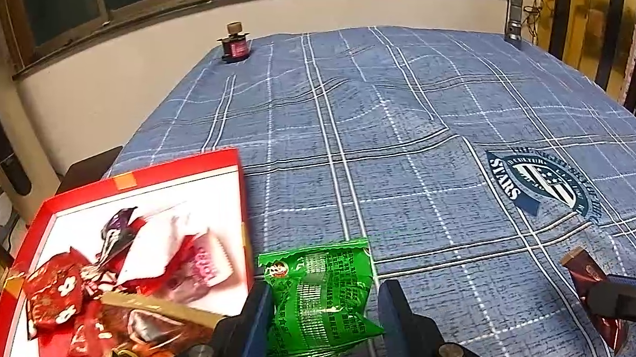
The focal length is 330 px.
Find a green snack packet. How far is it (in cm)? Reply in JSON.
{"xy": [320, 281], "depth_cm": 11.5}
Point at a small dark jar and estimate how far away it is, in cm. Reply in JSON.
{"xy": [234, 48], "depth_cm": 67.0}
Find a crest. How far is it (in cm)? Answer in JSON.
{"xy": [546, 184], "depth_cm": 30.8}
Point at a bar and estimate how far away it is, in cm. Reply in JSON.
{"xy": [584, 275], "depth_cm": 14.3}
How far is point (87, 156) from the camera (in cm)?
166.2
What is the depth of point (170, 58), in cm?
138.4
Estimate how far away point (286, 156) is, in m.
0.38
